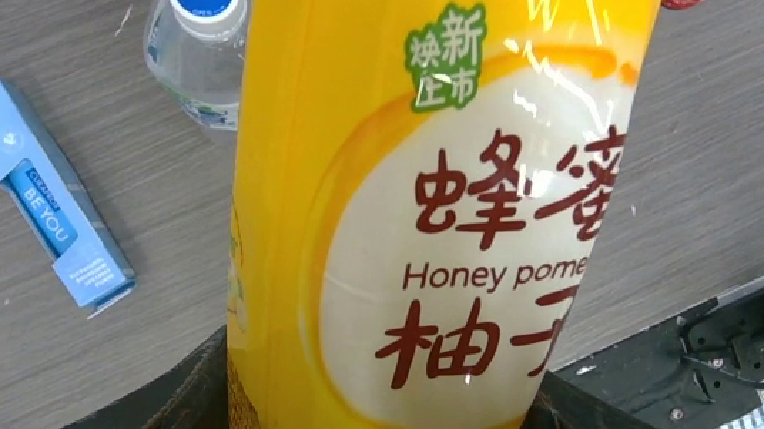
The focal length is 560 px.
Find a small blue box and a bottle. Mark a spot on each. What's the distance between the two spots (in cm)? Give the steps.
Small blue box: pixel (22, 157), depth ≈ 36.9 cm
Bottle: pixel (195, 33), depth ≈ 23.1 cm
Gap in the image plane ≈ 16.2 cm
Depth gap = 36.9 − 23.1 = 13.8 cm
Distance = √(gap in the image plane² + depth gap²) = √(16.2² + 13.8²) = 21.3 cm
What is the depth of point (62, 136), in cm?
40.1
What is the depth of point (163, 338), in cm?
41.6
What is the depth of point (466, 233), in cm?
6.6
